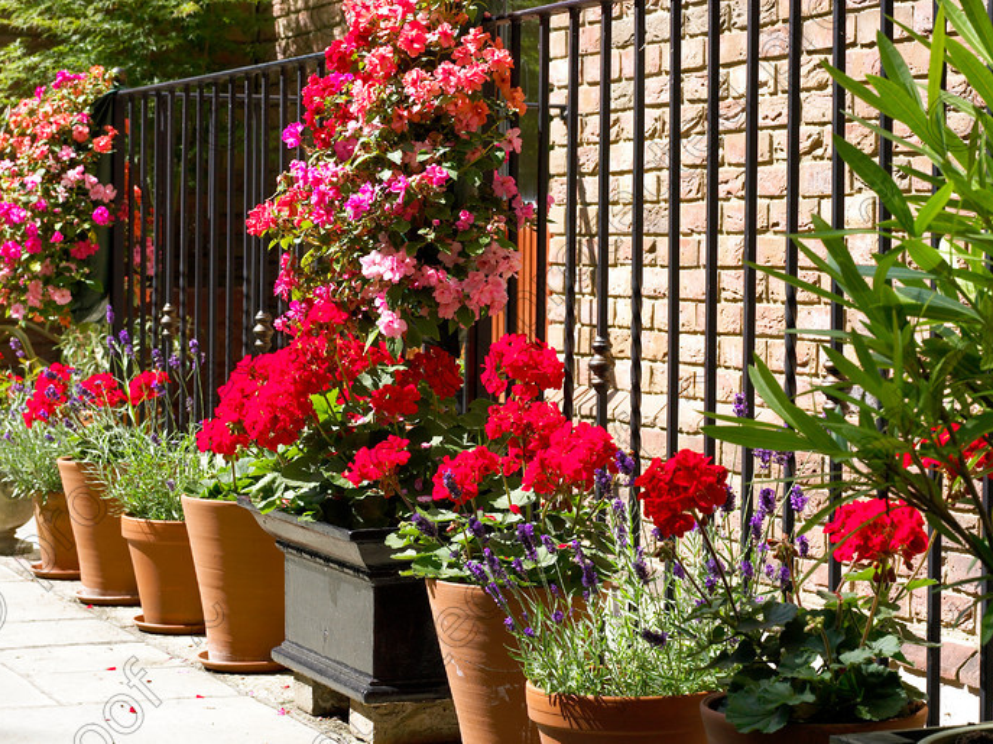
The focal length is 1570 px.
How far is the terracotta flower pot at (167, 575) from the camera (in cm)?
445.7
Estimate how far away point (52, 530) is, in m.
5.277
